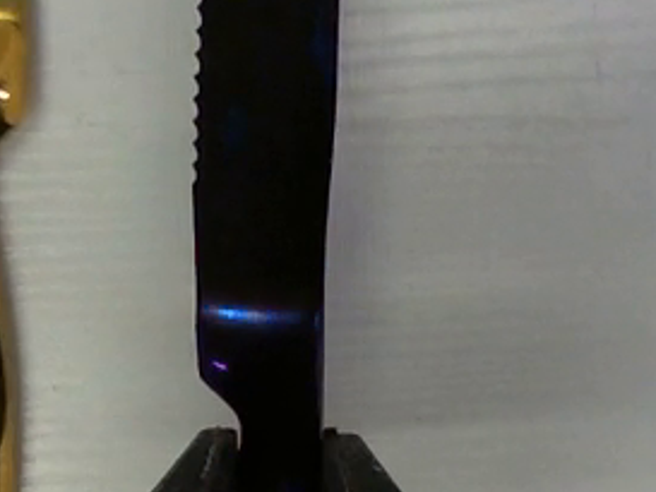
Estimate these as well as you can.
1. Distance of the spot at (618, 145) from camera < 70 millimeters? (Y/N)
N
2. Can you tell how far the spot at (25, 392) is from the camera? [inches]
approximately 6.0 inches
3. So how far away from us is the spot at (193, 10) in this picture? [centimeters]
approximately 14.5 centimeters
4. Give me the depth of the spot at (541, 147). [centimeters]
approximately 15.9 centimeters
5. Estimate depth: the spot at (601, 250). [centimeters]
approximately 16.5 centimeters
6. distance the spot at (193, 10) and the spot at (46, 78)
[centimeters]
approximately 2.4 centimeters
